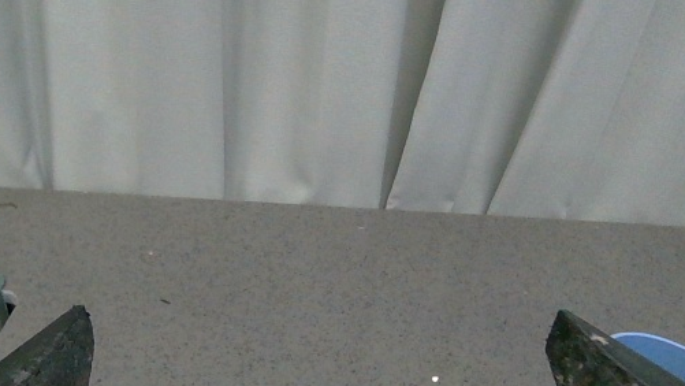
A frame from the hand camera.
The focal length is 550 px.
**Question:** Would a 10 in advance of the TCP along its approach vector fall short of the blue cup? True or false?
**Answer:** False

**Question:** how much left or right till im lined up with the blue cup
[inches]
**Answer:** Right 10.1 in

